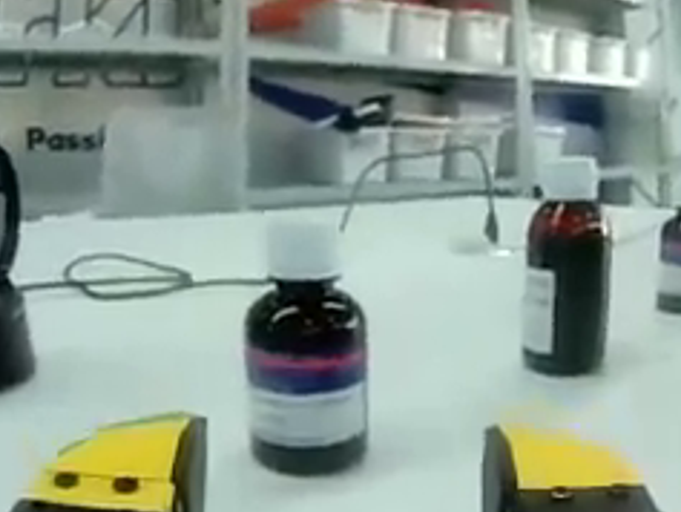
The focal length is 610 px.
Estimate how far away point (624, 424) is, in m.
0.23
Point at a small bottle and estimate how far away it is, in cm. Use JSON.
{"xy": [306, 329], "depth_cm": 21.1}
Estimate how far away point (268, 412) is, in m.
0.21
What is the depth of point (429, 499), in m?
0.19
